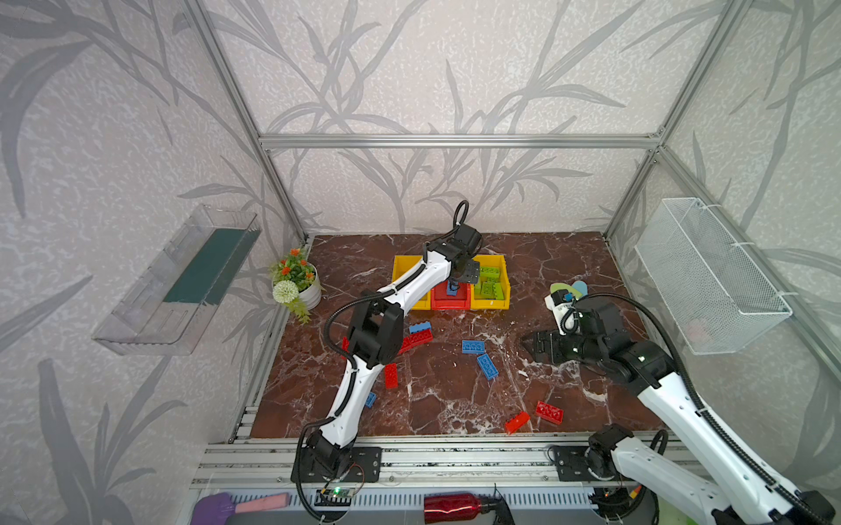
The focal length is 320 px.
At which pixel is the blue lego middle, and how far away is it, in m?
(475, 347), 0.925 m
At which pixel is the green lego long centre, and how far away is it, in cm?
(491, 290), 103.3 cm
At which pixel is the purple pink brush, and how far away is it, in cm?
(214, 509), 69.5 cm
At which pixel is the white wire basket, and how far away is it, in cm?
(712, 309), 77.9 cm
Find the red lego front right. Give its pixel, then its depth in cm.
(554, 414), 81.0 cm
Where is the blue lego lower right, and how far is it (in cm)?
(489, 368), 87.8 cm
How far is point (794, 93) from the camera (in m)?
0.623
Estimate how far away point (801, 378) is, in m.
0.611
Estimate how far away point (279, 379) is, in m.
0.883
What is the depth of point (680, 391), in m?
0.474
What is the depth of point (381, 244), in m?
1.213
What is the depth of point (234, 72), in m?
0.827
